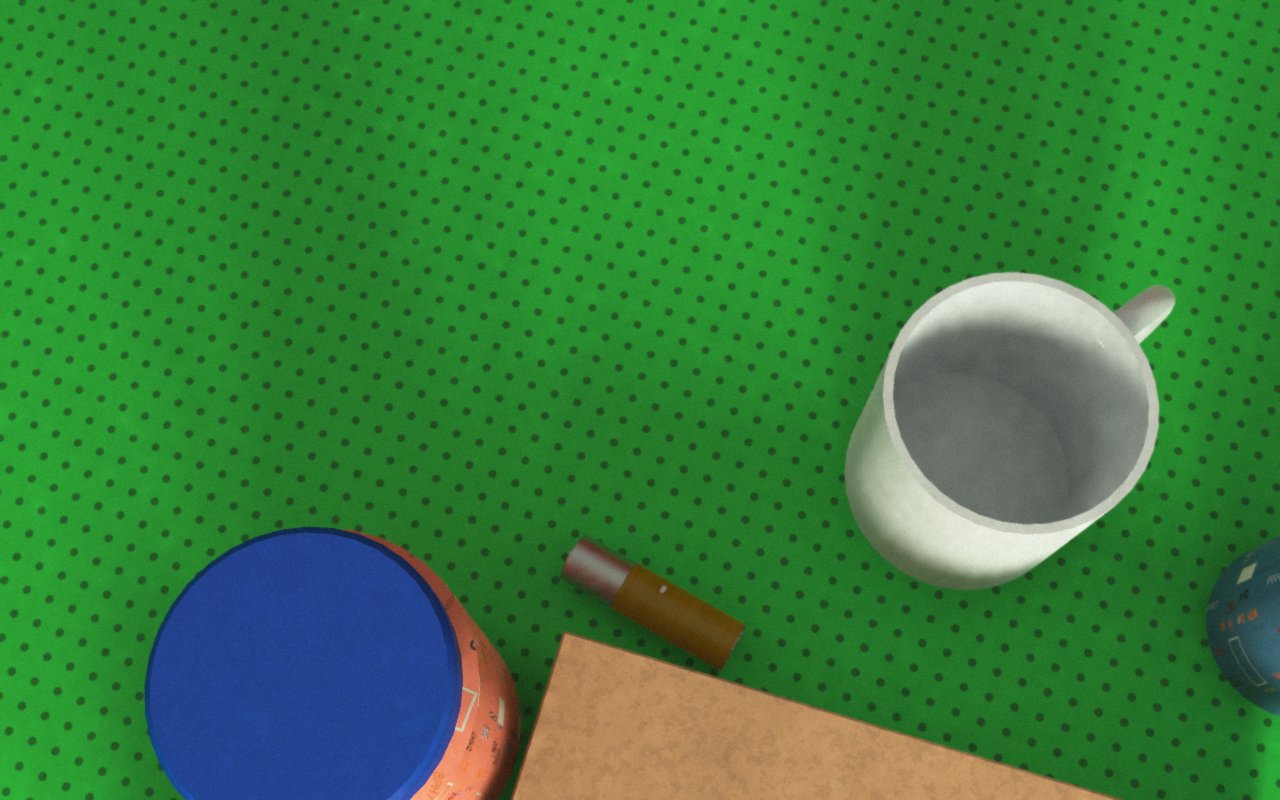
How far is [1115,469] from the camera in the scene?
1.531ft

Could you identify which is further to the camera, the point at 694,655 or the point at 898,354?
the point at 694,655

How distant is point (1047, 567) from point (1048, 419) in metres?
0.054

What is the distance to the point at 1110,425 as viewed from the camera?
48.0cm

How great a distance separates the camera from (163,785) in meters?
0.505

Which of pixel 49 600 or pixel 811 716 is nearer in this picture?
pixel 811 716

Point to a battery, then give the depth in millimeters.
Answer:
[652,601], 504 millimeters

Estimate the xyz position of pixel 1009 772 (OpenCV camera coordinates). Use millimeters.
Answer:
(110, 111, 438)

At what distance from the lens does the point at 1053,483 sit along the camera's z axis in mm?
529

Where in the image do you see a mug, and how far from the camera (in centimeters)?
(1003, 427), 53.6 centimeters

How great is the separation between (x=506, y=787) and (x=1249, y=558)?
26.4 cm

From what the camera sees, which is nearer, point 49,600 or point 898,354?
point 898,354

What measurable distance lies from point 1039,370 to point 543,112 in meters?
0.217

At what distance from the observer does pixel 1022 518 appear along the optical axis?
0.526 m

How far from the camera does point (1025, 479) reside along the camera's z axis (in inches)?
20.86

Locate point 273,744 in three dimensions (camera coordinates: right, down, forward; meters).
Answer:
(-0.090, 0.085, 0.361)

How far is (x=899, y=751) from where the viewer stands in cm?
44.0

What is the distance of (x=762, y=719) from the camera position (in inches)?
17.46

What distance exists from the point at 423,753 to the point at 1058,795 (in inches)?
7.71
